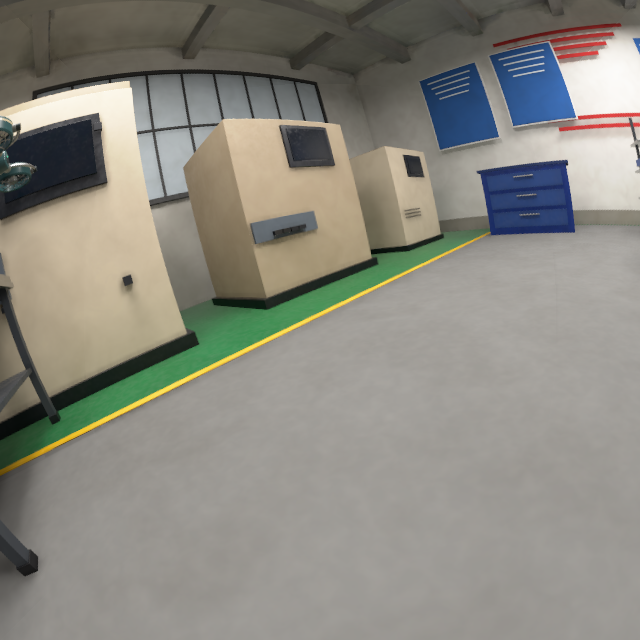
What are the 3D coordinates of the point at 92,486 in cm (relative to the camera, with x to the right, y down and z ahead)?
(-72.9, 53.4, 66.5)

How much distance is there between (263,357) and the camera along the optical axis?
1.438 meters

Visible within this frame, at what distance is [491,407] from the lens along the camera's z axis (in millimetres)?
691

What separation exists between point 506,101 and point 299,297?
5.029 m

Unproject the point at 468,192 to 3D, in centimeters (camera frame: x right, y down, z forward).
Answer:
(287.2, -246.6, 497.8)

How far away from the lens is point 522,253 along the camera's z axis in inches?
90.79

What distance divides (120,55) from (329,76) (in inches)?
168.30

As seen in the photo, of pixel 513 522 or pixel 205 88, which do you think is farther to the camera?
pixel 205 88

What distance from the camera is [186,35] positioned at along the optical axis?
9.061 ft

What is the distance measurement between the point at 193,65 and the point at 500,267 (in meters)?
5.078

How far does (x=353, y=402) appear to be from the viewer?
35.55 inches

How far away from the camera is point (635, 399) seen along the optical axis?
0.461m

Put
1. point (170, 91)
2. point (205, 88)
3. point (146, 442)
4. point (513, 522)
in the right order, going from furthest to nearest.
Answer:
1. point (205, 88)
2. point (170, 91)
3. point (146, 442)
4. point (513, 522)

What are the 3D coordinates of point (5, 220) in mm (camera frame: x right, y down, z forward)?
(-1902, -602, 1026)

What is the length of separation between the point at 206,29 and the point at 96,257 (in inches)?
150.34

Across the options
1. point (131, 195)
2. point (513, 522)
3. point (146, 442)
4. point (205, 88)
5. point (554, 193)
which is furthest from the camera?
point (205, 88)

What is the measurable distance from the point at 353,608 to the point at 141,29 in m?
5.467

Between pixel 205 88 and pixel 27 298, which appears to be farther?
pixel 205 88

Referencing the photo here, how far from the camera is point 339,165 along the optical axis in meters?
2.946

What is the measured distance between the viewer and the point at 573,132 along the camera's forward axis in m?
3.003

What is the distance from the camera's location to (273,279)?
2.541m

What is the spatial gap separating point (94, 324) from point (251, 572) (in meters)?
1.751

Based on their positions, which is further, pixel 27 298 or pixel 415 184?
pixel 415 184
